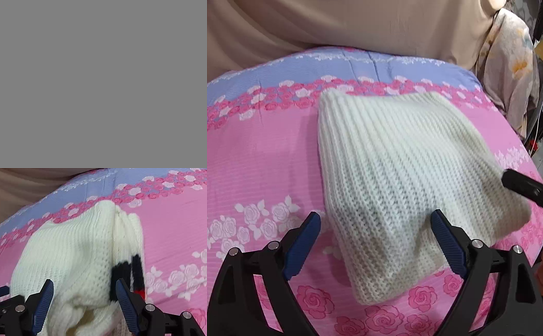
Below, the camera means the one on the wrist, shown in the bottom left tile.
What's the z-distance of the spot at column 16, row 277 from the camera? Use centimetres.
~18.3 centimetres.
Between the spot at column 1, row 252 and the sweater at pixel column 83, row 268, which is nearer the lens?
The sweater at pixel column 83, row 268.
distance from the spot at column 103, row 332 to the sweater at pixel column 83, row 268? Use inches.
~2.8 inches.
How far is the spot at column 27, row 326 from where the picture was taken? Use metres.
~0.057 metres.
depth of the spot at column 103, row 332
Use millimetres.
~117 millimetres.
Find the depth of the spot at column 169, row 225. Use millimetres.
~229 millimetres.
